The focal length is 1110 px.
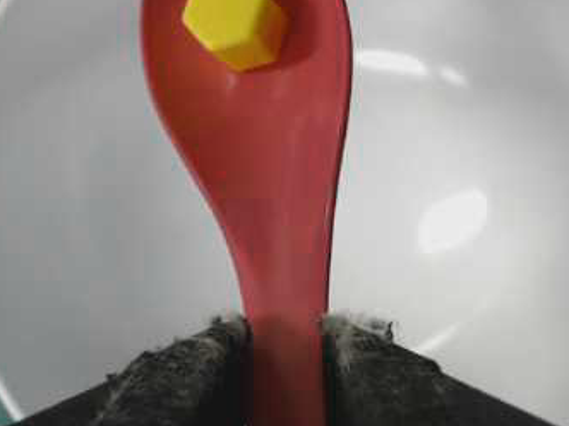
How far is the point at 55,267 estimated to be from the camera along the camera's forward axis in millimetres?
264

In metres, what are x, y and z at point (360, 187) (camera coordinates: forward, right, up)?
(0.285, 0.019, 0.007)

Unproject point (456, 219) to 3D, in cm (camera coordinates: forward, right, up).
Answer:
(27.8, 4.3, -0.2)

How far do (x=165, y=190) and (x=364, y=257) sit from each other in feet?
0.17

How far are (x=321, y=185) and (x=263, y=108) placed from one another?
0.02 m

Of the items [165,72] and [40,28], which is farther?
[40,28]

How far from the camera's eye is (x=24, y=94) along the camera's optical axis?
25.6 centimetres

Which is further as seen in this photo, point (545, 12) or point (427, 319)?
point (427, 319)

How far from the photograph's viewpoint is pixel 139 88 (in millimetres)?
279

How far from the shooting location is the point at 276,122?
0.573 feet

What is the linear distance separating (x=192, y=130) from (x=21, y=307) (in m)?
0.10

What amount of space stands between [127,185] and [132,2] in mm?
45

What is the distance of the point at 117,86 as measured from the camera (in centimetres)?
27.4

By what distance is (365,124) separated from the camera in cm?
28.4

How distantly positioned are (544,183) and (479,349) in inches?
1.66

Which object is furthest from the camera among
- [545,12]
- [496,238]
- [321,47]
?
[496,238]

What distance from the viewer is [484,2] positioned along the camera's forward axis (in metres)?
0.26

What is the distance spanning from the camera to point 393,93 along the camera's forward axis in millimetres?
281

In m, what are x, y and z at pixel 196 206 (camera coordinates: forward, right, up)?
(0.287, -0.023, 0.002)

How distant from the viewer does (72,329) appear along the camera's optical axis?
0.860 ft

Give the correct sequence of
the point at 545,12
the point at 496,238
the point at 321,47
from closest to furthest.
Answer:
the point at 321,47
the point at 545,12
the point at 496,238

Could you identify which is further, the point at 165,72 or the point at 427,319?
the point at 427,319
